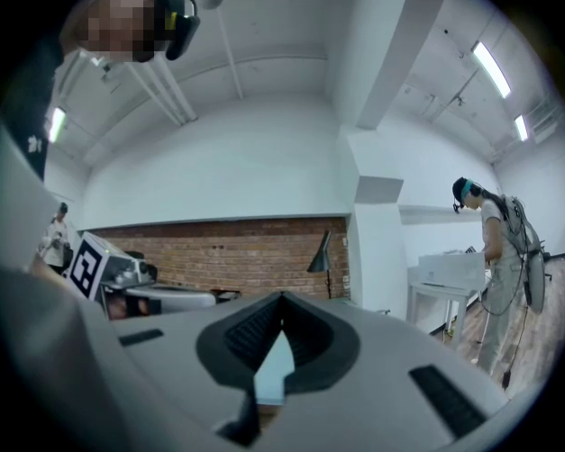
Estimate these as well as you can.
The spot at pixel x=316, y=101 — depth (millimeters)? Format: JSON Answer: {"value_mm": 1250}
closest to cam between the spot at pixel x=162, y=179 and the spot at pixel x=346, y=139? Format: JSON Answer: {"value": "spot at pixel x=346, y=139"}
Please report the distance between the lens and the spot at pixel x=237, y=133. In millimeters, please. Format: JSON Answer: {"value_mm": 1151}
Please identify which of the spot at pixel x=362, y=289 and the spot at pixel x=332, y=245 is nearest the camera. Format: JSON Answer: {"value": "spot at pixel x=362, y=289"}
